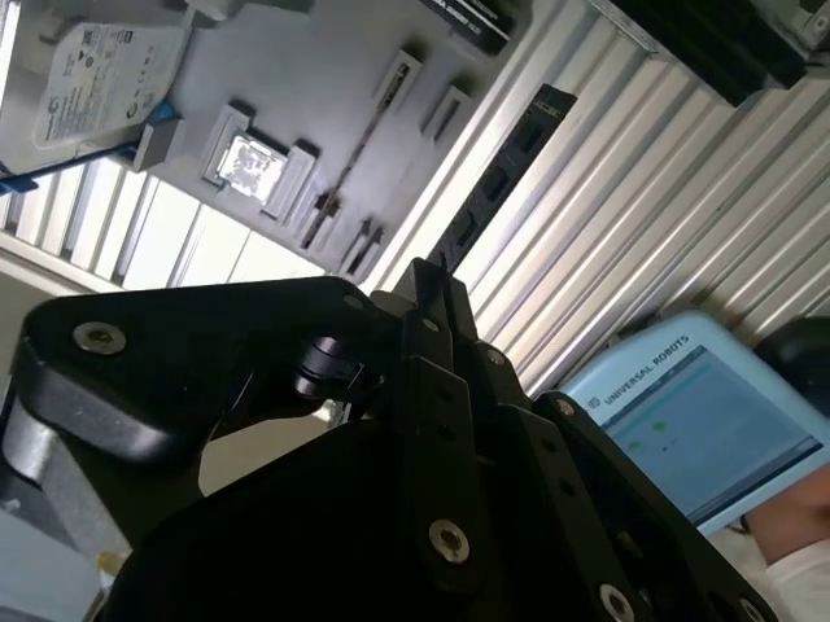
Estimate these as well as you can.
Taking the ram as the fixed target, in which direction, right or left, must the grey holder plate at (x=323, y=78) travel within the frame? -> right
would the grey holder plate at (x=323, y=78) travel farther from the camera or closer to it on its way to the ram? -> closer
